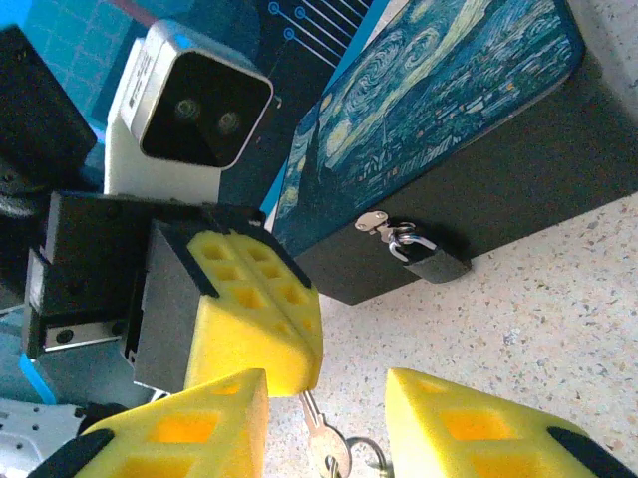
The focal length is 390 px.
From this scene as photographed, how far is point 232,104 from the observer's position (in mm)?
141

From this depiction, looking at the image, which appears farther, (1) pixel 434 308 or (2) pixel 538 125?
(1) pixel 434 308

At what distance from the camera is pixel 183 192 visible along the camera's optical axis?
164 millimetres

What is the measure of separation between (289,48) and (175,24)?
1.867 feet

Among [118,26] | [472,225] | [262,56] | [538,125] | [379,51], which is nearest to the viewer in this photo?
[538,125]

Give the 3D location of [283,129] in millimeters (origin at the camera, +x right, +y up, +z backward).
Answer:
(-65, 199, -686)

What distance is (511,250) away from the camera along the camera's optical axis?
0.231 metres

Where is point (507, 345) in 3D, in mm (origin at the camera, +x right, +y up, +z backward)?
(101, -55, -210)

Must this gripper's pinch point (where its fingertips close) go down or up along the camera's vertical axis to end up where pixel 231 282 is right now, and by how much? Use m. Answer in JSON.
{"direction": "up", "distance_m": 0.022}

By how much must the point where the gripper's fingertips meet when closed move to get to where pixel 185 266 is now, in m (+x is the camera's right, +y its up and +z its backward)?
(-0.043, 0.027, -0.029)

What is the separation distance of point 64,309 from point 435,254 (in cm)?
18.6

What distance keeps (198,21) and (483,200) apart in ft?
1.853

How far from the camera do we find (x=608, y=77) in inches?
6.09

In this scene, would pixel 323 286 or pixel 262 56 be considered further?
pixel 262 56

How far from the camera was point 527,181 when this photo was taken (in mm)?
187

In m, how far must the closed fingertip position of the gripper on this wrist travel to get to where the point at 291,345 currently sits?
0.027

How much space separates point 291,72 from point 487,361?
0.583 m

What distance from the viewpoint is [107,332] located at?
156mm

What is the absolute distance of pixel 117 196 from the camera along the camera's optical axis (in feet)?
0.458

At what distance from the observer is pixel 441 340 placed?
0.248 meters

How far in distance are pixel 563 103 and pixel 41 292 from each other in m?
0.203

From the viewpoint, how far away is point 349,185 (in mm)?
249

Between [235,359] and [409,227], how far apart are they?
141mm

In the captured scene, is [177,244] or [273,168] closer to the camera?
[177,244]

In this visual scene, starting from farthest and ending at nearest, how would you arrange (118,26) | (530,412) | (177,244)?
(118,26)
(177,244)
(530,412)

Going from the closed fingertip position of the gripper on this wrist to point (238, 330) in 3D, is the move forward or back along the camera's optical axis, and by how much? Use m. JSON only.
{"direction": "forward", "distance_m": 0.022}

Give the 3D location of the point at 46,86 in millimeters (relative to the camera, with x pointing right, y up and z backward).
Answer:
(-122, 70, -172)
